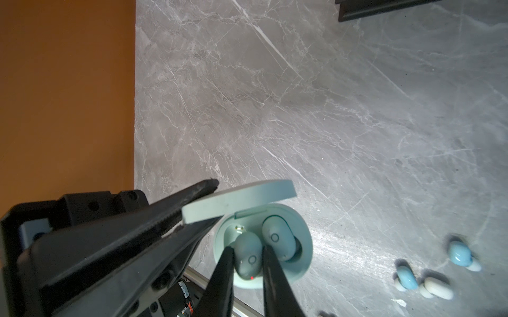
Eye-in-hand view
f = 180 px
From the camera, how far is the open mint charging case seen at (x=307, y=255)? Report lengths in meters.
It's 0.09m away.

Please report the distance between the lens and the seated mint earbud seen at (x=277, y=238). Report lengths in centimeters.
9cm or so.

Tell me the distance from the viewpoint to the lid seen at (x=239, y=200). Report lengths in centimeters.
Close to 7cm.

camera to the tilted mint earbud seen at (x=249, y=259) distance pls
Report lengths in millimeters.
Its depth is about 87mm.

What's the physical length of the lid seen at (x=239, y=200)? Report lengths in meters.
Best guess, 0.05m.

